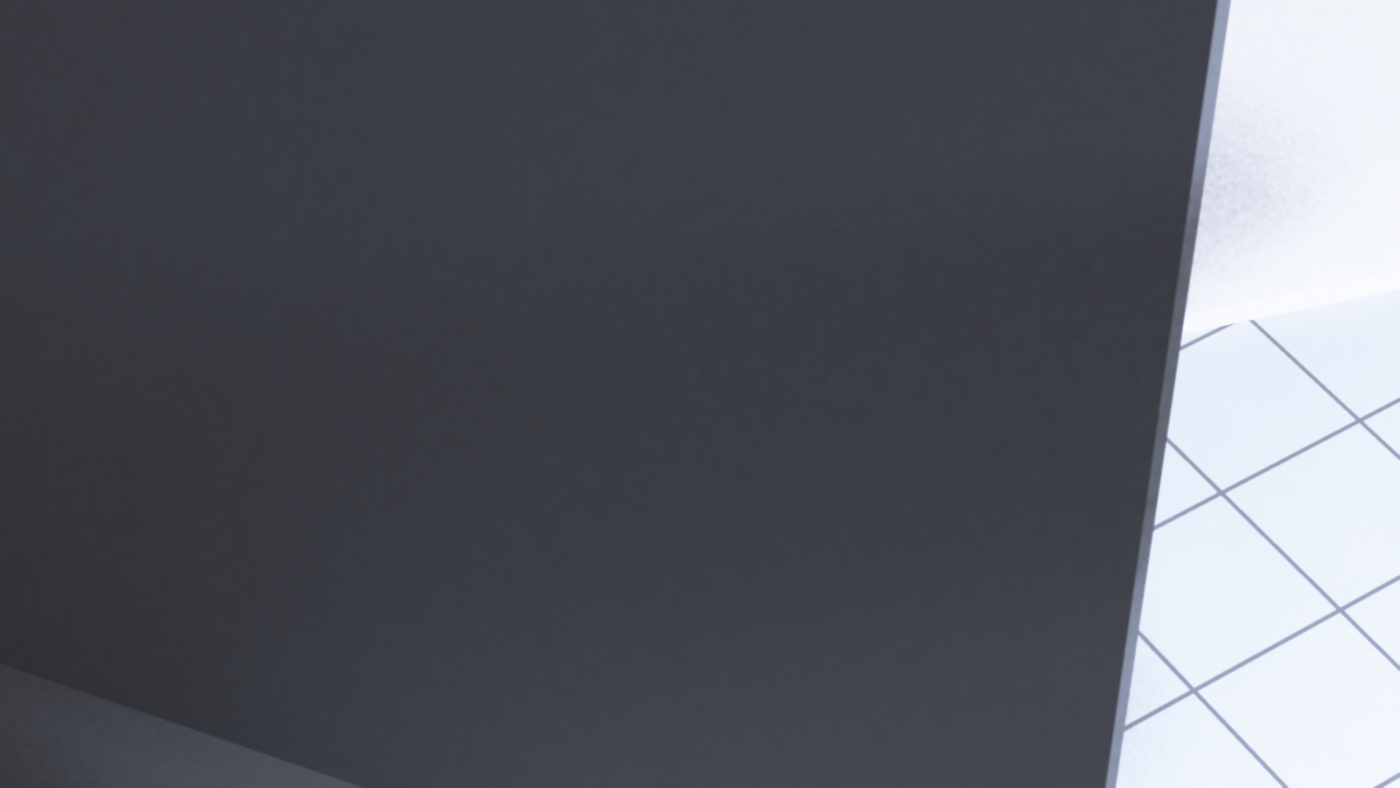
1. What's the range from the camera to the point at [42, 780]? No need to be exact. Tell me briefly.
Along the camera's viewing axis, the point at [42, 780] is 643 millimeters out.
2. What's the range from the camera to the point at [1071, 361]? No need to be exact. Tell me briefly.
Along the camera's viewing axis, the point at [1071, 361] is 398 millimeters out.
3. What's the range from the camera to the point at [1027, 709]? No need to be exact. Tell me briefly.
Along the camera's viewing axis, the point at [1027, 709] is 451 millimeters out.
4. What's the range from the camera to the point at [376, 135]? No need to be exact. Tell me briefly.
Along the camera's viewing axis, the point at [376, 135] is 420 millimeters out.
5. What's the range from the camera to the point at [664, 375]? No need to be exact. Tell me briefly.
Along the camera's viewing axis, the point at [664, 375] is 431 millimeters out.
6. What's the range from the camera to the point at [150, 718]? No need to be exact. Tell me briefly.
Along the camera's viewing axis, the point at [150, 718] is 654 millimeters out.
7. Guess how far the point at [652, 725] is from the lens. No need to be exact. Tell me briefly.
The point at [652, 725] sits 491 millimeters from the camera.
8. The point at [42, 780] from the point at [1071, 361], distance? No need to be exact. Tell me briefly.
Going straight from the point at [42, 780] to the point at [1071, 361] covers 317 millimeters.
